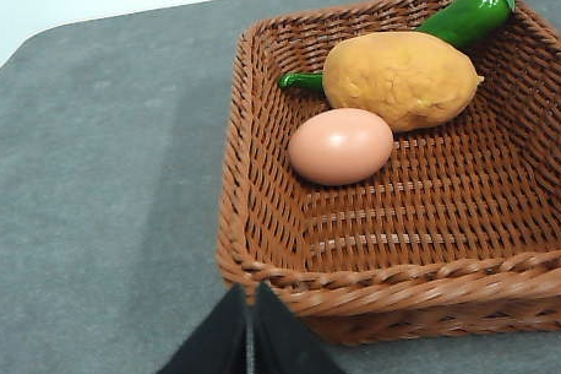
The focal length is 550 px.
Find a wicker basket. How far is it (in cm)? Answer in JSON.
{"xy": [401, 282], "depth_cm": 19.3}
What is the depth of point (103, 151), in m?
0.427
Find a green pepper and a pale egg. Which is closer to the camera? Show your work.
Green pepper: pixel (474, 11), depth ~ 36.4 cm
Pale egg: pixel (339, 145), depth ~ 30.1 cm
Compare the depths: 30.1 < 36.4
Closer to the camera: pale egg
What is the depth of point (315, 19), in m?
0.424
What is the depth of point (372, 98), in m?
0.333
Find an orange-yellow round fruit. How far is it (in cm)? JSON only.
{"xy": [401, 80], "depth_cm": 32.4}
